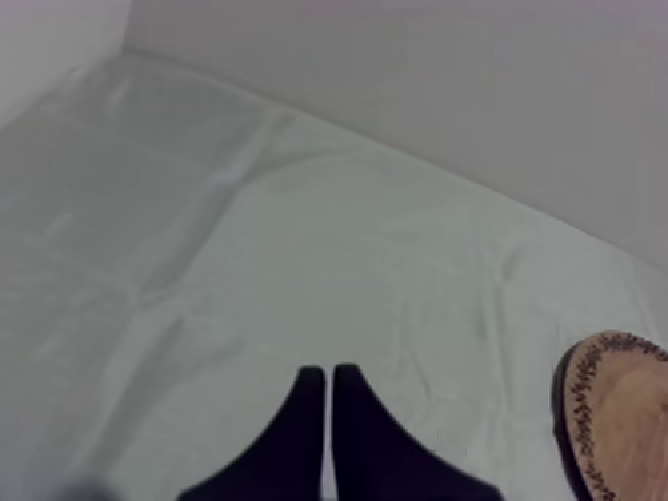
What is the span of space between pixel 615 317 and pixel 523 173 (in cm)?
20.8

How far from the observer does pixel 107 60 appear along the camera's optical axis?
0.564 m

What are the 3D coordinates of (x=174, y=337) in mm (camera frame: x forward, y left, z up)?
(322, 104, -57)

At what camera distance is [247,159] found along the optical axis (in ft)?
1.617

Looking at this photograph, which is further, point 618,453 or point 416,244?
point 416,244

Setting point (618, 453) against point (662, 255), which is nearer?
point (618, 453)

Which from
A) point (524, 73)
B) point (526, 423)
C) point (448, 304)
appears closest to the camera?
point (526, 423)

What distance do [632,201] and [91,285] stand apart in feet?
2.015

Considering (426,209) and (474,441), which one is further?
(426,209)

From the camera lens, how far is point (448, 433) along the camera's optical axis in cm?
32.8

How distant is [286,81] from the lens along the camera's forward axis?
58.9 centimetres

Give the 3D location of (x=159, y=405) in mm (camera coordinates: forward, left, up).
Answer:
(284, 103, -92)

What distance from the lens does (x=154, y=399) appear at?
28.6cm

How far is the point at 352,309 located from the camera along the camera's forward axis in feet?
1.268

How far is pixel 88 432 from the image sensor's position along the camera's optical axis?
0.257 meters

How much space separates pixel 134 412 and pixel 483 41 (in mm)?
490

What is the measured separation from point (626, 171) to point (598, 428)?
1.146ft

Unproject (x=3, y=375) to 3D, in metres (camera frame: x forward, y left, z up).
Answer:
(0.263, 0.203, -0.077)

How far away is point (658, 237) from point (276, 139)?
51.3 cm

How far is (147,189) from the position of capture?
42.1cm

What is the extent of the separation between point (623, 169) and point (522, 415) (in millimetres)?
372

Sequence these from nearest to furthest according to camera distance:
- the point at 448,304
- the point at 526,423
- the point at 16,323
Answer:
the point at 16,323 < the point at 526,423 < the point at 448,304

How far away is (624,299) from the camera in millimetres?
524
